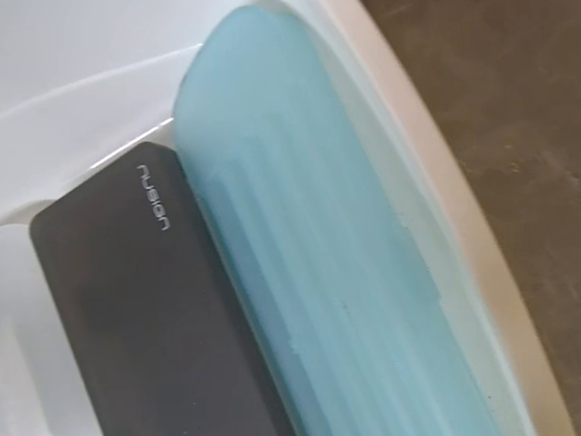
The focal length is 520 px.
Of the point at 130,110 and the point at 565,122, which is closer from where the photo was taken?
the point at 565,122

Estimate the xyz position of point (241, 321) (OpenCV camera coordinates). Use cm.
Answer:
(-1.7, 3.9, 21.3)

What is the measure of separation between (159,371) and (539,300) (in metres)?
0.153

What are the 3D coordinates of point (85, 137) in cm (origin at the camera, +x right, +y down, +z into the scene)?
(-8.8, -3.3, 27.1)

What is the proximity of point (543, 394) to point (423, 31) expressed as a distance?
0.156 meters

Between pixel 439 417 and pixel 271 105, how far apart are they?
0.395ft

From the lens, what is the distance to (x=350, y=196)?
7.35 inches

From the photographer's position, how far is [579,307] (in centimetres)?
17.8

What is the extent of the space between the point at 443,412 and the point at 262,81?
0.128 meters

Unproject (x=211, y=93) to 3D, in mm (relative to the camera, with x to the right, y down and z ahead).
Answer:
(-28, -45, 224)

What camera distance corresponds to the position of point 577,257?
0.593 ft

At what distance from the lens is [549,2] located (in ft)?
0.655

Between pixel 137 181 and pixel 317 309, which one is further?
pixel 137 181

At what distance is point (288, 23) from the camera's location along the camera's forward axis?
0.191 metres

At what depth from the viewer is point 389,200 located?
0.580ft

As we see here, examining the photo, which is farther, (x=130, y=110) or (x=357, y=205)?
(x=130, y=110)

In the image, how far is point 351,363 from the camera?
0.618 feet

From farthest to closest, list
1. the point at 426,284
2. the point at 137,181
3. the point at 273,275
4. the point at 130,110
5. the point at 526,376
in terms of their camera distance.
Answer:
the point at 130,110, the point at 137,181, the point at 273,275, the point at 426,284, the point at 526,376

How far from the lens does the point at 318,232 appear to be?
196 millimetres

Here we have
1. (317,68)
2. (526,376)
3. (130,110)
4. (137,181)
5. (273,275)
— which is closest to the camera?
(526,376)

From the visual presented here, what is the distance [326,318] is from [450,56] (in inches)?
4.46

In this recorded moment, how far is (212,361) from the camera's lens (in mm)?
213

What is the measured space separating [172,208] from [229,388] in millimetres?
72
